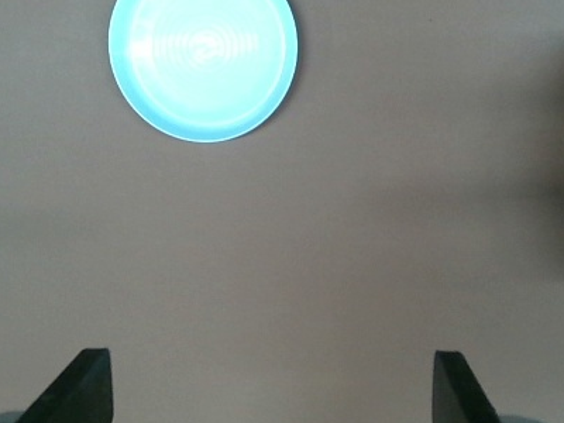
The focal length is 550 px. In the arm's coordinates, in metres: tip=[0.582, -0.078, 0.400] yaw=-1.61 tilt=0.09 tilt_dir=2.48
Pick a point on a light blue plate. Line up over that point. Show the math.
Light blue plate: at (203, 38)
Spot straight below the gripper: (317, 171)
Error right in the picture: about -0.108 m
Error up in the picture: about 0.136 m
Picture right, in the arm's axes = (cos(yaw), sin(yaw)) = (cos(-1.61), sin(-1.61)) = (-0.039, -0.999)
Picture up, in the arm's axes = (-sin(yaw), cos(yaw)) = (0.999, -0.039)
Move = error right * picture right + error up * picture up = -0.108 * (-0.039, -0.999) + 0.136 * (0.999, -0.039) = (0.140, 0.103) m
Goal = tip + move = (0.582, -0.078) + (0.140, 0.103) = (0.722, 0.025) m
Distance to move = sqrt(0.140^2 + 0.103^2) = 0.174 m
Already lined up (within 0.02 m)? 0.174 >= 0.02, so no
